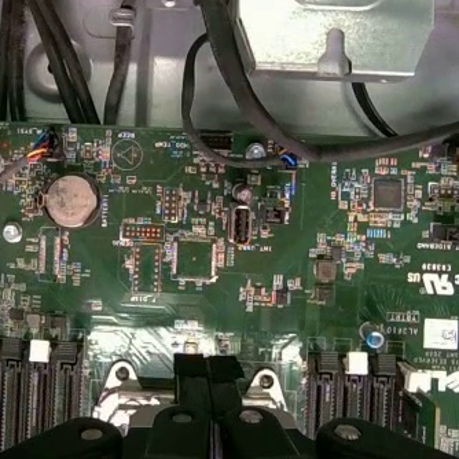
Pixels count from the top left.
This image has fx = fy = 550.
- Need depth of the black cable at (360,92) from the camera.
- The camera sees the black cable at (360,92) at a depth of 21.6 centimeters.
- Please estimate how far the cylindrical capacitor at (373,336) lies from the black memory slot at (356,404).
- The 3D distance between the cylindrical capacitor at (373,336) and the black memory slot at (356,404) comes to 2.7 centimeters.
